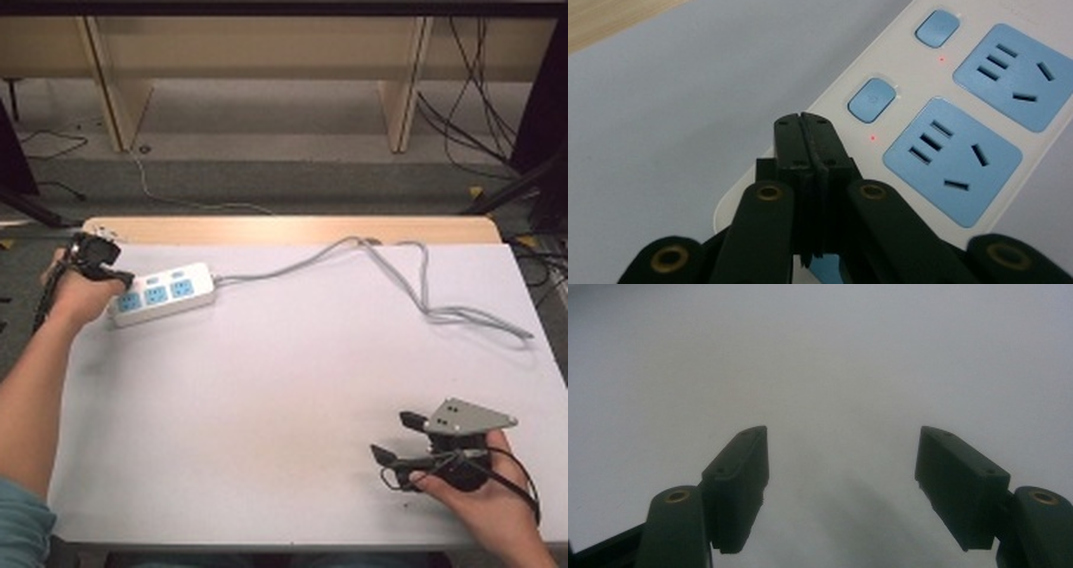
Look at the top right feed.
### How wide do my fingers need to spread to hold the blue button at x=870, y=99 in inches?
0.4 in

